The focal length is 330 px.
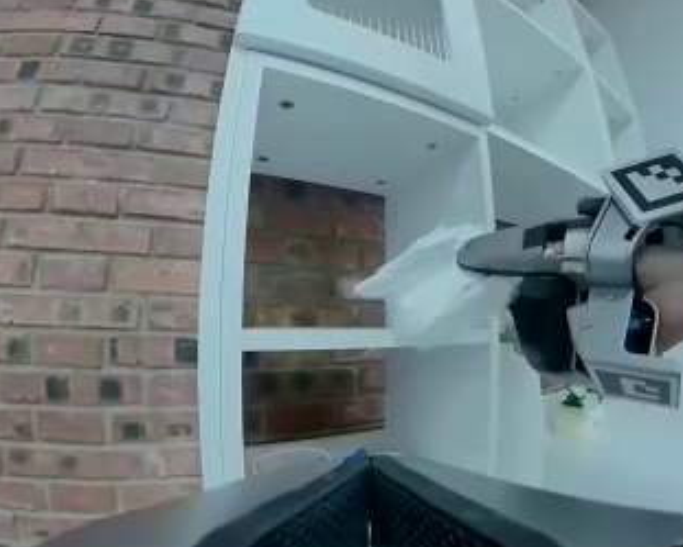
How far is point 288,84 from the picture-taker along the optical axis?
0.974ft

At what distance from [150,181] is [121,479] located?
47.8 cm

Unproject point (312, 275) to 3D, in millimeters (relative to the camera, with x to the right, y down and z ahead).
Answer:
(-51, 4, 591)

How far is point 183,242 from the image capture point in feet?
1.677

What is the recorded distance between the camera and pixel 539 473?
1.267 ft

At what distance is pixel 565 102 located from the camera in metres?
0.627

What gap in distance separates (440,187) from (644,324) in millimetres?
318

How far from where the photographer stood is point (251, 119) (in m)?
0.261

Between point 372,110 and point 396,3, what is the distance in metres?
0.159

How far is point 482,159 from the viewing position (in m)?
0.365

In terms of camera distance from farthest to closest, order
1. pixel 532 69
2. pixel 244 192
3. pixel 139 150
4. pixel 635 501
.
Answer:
pixel 532 69 → pixel 139 150 → pixel 635 501 → pixel 244 192

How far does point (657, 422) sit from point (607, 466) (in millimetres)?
355

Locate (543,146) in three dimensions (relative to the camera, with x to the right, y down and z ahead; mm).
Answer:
(471, -309, 683)

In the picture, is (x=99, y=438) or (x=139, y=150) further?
(x=139, y=150)

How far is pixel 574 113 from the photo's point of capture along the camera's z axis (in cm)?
61.0

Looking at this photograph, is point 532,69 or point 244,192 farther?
point 532,69

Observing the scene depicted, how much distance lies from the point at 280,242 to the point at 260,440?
13.35 inches

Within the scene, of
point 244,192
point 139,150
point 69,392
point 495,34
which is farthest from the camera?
point 495,34

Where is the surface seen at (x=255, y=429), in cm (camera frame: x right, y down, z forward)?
(-14.5, 25.7, 51.1)

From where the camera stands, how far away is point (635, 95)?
2.903ft

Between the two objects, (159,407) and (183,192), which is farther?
(183,192)

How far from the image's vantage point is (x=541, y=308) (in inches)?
8.68

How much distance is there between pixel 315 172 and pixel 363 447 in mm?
426
